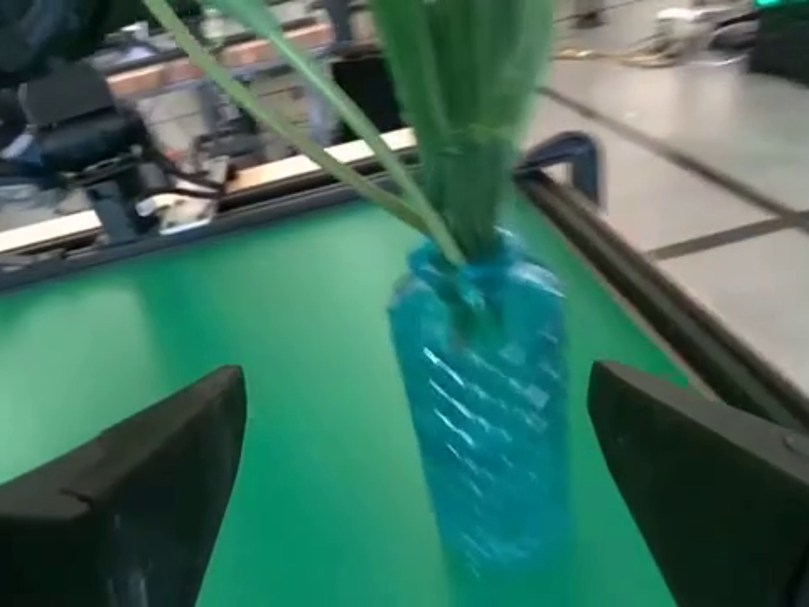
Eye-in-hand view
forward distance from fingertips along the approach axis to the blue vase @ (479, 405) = 0.06 meters
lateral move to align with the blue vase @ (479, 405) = 0.03 meters right
